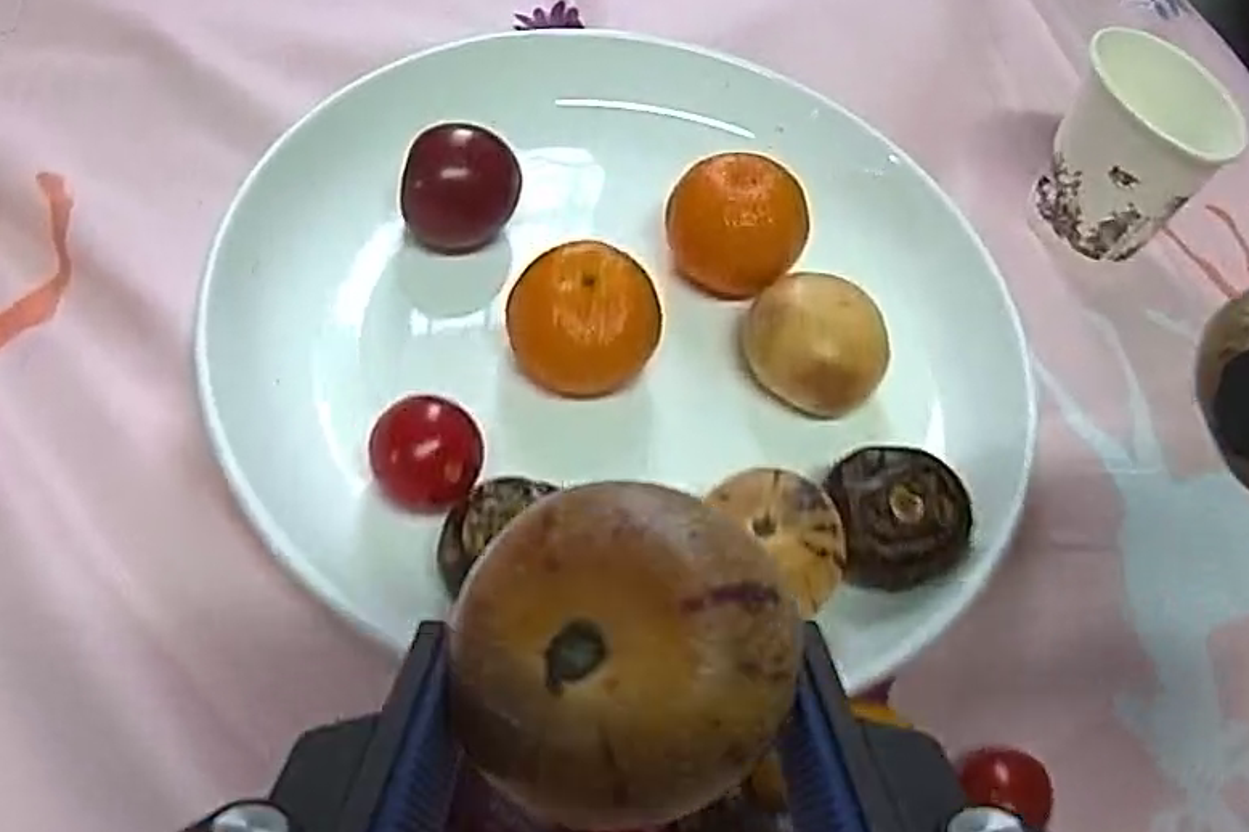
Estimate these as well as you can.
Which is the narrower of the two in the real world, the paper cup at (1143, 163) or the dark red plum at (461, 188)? dark red plum
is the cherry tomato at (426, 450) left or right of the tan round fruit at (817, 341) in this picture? left
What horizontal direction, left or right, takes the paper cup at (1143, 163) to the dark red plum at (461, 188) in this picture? left
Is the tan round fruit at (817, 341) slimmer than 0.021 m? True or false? false
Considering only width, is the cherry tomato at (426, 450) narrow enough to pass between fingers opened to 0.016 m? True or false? false
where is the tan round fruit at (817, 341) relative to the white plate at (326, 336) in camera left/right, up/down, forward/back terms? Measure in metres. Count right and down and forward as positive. (0.148, 0.002, -0.004)
